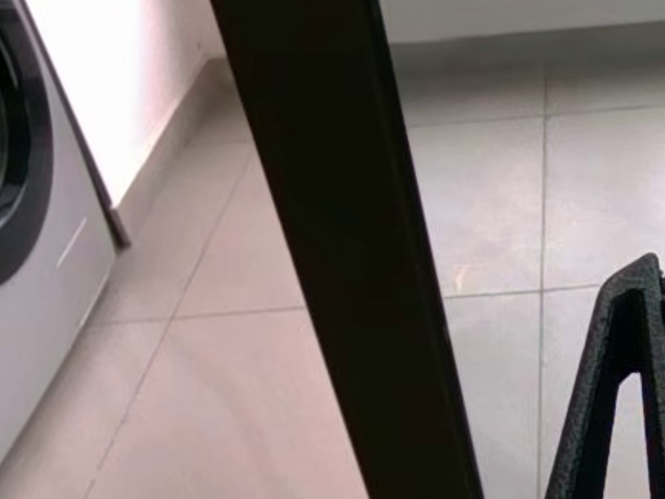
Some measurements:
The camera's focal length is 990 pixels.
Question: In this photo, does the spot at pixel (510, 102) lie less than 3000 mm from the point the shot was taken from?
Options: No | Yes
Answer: Yes

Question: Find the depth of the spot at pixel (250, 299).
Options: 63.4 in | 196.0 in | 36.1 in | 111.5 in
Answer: 63.4 in

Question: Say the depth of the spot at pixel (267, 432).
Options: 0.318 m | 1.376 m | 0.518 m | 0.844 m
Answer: 1.376 m

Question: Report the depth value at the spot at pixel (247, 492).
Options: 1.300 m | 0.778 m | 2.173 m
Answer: 1.300 m

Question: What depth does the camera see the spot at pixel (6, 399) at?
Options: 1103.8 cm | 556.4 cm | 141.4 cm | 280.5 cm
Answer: 141.4 cm

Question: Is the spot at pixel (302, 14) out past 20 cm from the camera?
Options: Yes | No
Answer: Yes

